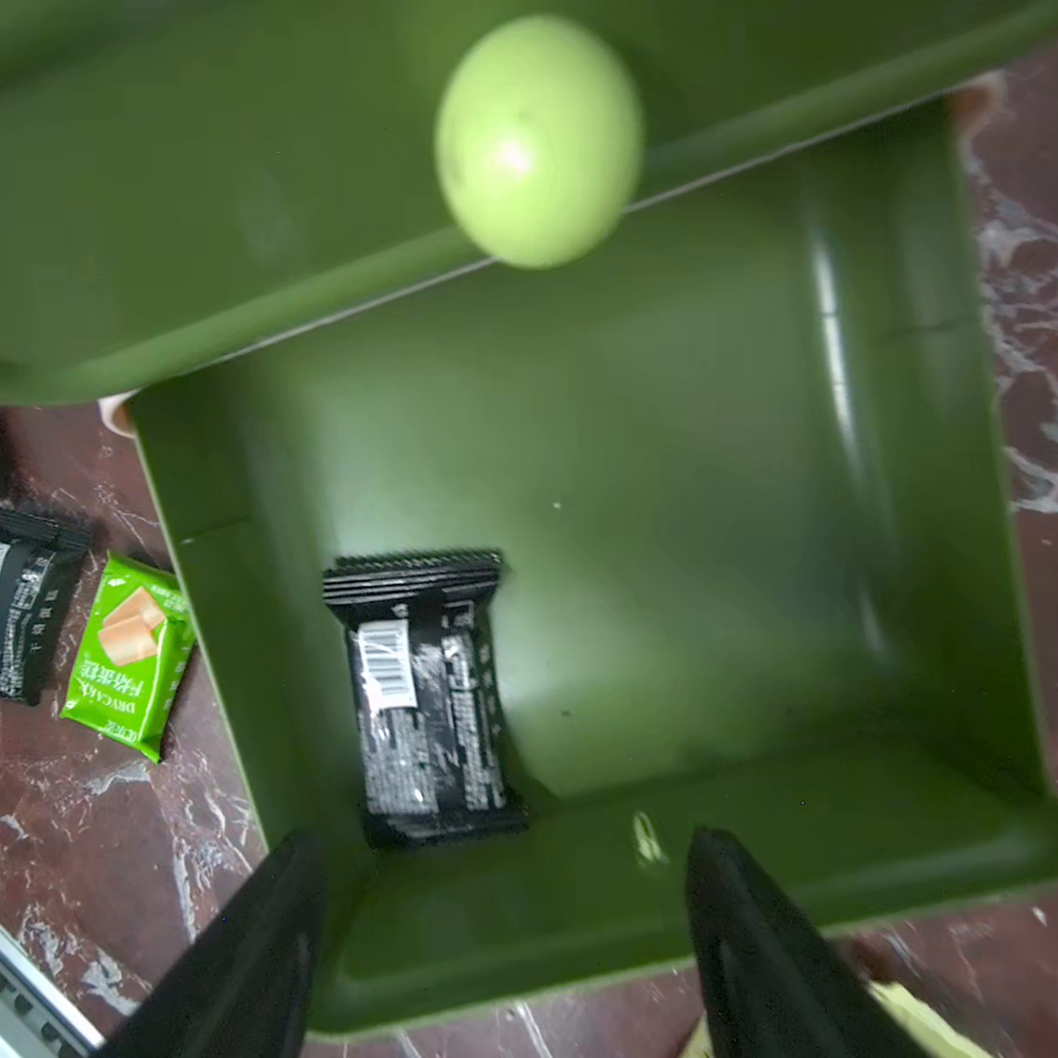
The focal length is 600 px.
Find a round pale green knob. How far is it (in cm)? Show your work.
Pixel: (539, 119)
Opposite edges: (435, 141), (642, 141)
Size in pixels = 642 - 435 = 207 px
True size ≈ 2.3 cm
Depth = focal length * true size / size in pixels = 600 * 2.3 / 207 = 6.7 cm
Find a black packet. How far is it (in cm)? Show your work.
Pixel: (409, 604)
Opposite edges: (410, 556), (437, 843)
Size in pixels = sqrt((437 - 410)^2 + (843 - 556)^2) = 288 px
True size ≈ 8.5 cm
Depth = focal length * true size / size in pixels = 600 * 8.5 / 288 = 17.7 cm
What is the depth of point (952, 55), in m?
0.089
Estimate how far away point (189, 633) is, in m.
0.263
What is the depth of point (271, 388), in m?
0.181
